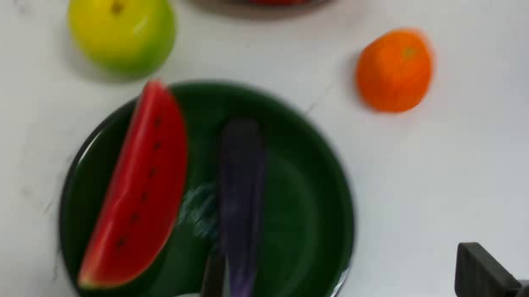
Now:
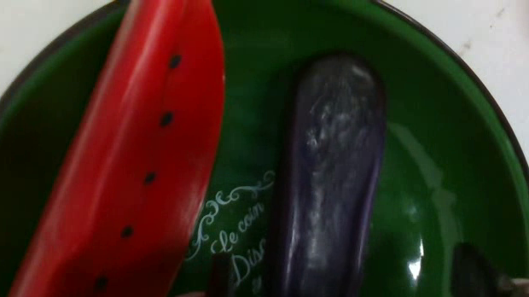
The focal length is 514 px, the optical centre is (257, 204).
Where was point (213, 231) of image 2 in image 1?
[187, 211]
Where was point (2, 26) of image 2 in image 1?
[78, 123]
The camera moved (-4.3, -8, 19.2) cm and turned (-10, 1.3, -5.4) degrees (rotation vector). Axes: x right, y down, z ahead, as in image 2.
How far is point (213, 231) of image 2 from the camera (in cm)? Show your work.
Match in image 1: (187, 211)
Lens distortion: small
Corrected for the turn = (187, 211) rotated by (10, -1.3, 5.4) degrees = (178, 113)
Parallax in y = 113 - 231 = -118 px
Pixels from centre = 113 - 204 = -91 px
Depth = (focal length * move down - pixels from centre * move ahead) / parallax = (514 * (-8) - (-91) * 19.2) / (-118) = (-4112 - (-1747.2)) / (-118) = -2364.8 / (-118) = 20.0 cm
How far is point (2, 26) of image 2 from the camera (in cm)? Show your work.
Match in image 1: (78, 123)
Lens distortion: small
Corrected for the turn = (78, 123) rotated by (10, -1.3, 5.4) degrees = (69, 8)
Parallax in x = 69 - 2 = 67 px
Pixels from centre = 69 - 257 = -188 px
Depth = (focal length * move right - pixels from centre * move ahead) / parallax = (514 * (-4.3) - (-188) * 19.2) / 67 = (-2210.2 - (-3609.6)) / 67 = 1399.4 / 67 = 20.9 cm
